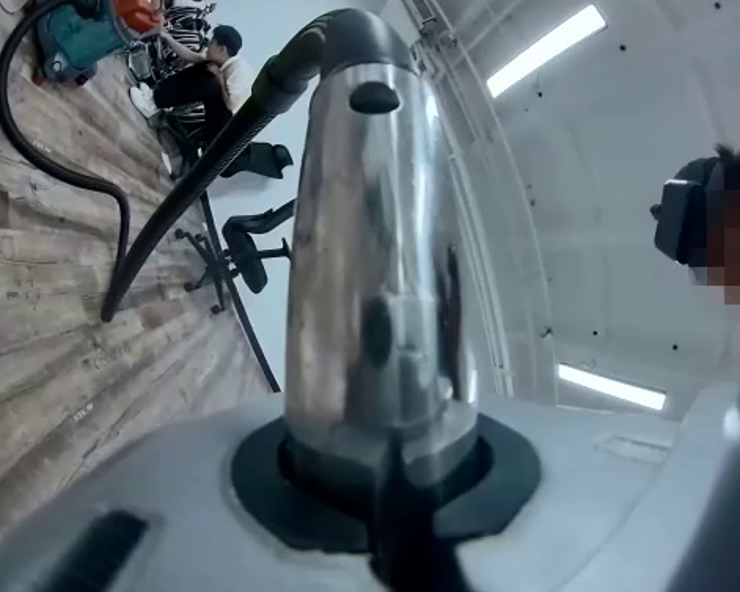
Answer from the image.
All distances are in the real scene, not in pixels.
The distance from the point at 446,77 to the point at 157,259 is 3.6 m.
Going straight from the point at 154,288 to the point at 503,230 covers 3.6 m.
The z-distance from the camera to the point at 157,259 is 1.1 m.
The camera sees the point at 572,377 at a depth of 2.1 m.
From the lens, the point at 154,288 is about 1.0 m away.
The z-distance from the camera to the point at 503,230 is 2.9 m.
